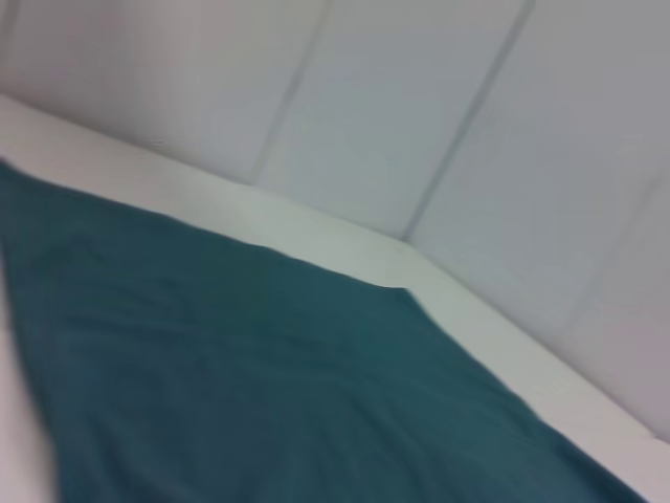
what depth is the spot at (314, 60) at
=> Roughly 1022 millimetres.
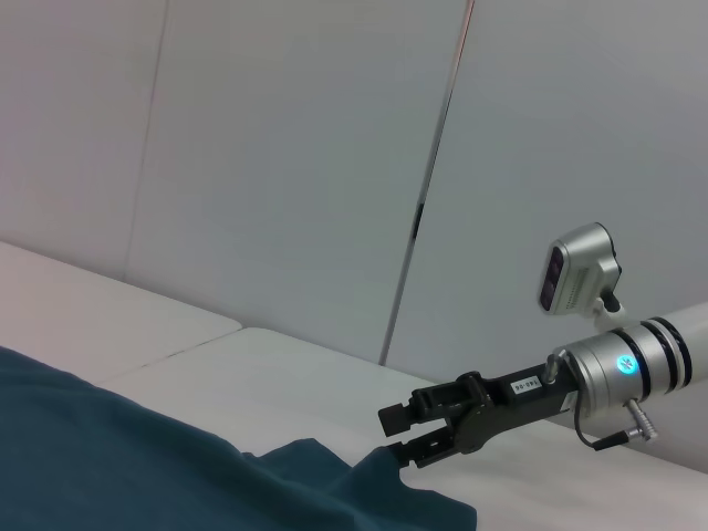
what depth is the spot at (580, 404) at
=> Roughly 498 millimetres.
